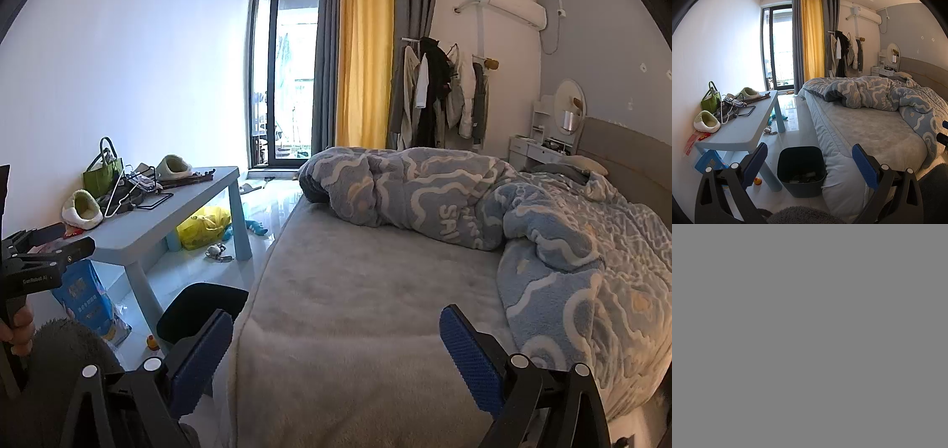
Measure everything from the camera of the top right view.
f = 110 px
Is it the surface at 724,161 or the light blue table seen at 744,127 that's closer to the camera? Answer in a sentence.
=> The nearer to the camera, of the surface at 724,161 and the light blue table seen at 744,127, is the light blue table seen at 744,127.
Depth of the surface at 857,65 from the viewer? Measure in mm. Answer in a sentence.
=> The surface at 857,65 lies at roughly 1940 millimetres from the camera.
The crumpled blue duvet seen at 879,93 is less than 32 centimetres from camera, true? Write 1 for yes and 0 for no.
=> 0
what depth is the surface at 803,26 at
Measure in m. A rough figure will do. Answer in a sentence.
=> Seen from the camera, the surface at 803,26 lies at a depth of 1.56 metres.
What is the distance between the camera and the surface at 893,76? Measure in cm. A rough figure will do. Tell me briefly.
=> The depth of the surface at 893,76 is 138 centimetres.
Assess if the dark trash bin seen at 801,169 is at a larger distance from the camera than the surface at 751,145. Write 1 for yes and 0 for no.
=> 1
